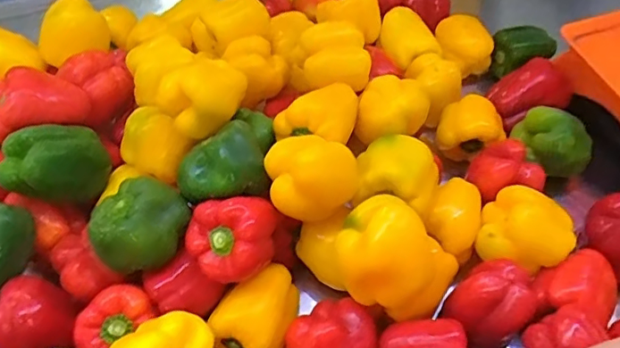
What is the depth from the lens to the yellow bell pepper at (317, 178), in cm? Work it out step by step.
Edge pixels: (266, 171), (358, 171)
Actual size parallel to the image plane ~ 9.1 cm
Apparent size = 358 - 266 = 92 px
Focal length ~ 540 px
Depth = focal length * actual size / apparent size = 540 * 9.1 / 92 = 53.4 cm
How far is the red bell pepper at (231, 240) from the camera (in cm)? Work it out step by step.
Edge pixels: (184, 242), (273, 242)
Actual size parallel to the image plane ~ 8.8 cm
Apparent size = 273 - 184 = 89 px
Depth = focal length * actual size / apparent size = 540 * 8.8 / 89 = 53.4 cm
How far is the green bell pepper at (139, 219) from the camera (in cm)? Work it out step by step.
Edge pixels: (88, 224), (187, 224)
Actual size parallel to the image plane ~ 9.8 cm
Apparent size = 187 - 88 = 99 px
Depth = focal length * actual size / apparent size = 540 * 9.8 / 99 = 53.5 cm
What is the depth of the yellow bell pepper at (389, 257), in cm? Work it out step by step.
Edge pixels: (348, 213), (432, 311)
Actual size parallel to the image plane ~ 12.3 cm
Apparent size = sqrt((432 - 348)**2 + (311 - 213)**2) = 129 px
Depth = focal length * actual size / apparent size = 540 * 12.3 / 129 = 51.5 cm
